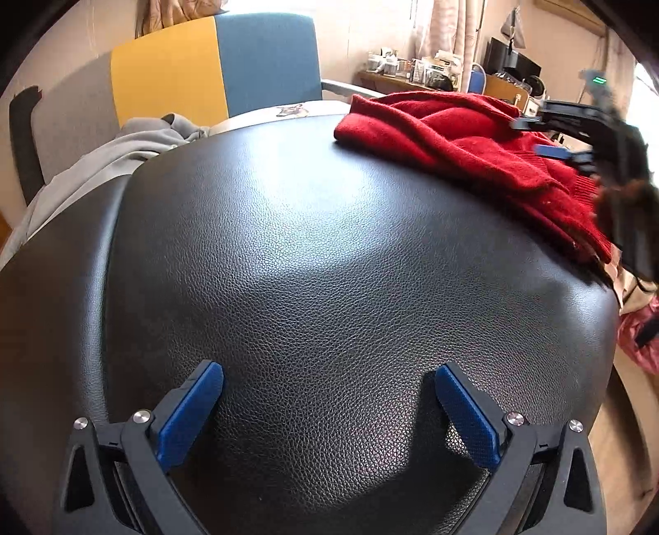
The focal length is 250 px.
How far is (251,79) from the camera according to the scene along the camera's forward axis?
0.61 m

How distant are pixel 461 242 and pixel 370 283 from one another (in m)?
0.09

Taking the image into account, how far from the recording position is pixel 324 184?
218 mm

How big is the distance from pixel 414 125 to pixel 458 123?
0.295 feet

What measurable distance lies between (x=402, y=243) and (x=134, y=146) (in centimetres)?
66.0

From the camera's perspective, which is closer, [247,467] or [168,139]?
[247,467]

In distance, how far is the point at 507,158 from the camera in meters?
0.23

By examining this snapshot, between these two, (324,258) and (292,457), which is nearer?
(292,457)

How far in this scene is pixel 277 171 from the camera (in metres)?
0.23

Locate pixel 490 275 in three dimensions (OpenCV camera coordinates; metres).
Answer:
(0.117, -0.008, 0.157)

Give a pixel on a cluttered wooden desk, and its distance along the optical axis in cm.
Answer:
(412, 78), 84.6 cm

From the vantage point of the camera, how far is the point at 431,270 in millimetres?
158

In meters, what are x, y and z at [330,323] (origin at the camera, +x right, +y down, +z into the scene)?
(0.001, 0.020, 0.136)

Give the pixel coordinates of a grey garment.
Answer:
[120,152]

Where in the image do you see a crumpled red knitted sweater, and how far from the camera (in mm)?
(466, 140), 260 mm

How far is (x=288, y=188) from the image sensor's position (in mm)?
213

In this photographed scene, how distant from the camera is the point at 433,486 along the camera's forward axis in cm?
8.2

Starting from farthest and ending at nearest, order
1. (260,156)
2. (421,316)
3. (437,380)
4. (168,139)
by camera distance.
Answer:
(168,139), (260,156), (421,316), (437,380)

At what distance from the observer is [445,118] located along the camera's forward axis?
0.876 feet

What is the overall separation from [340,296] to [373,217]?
79 millimetres
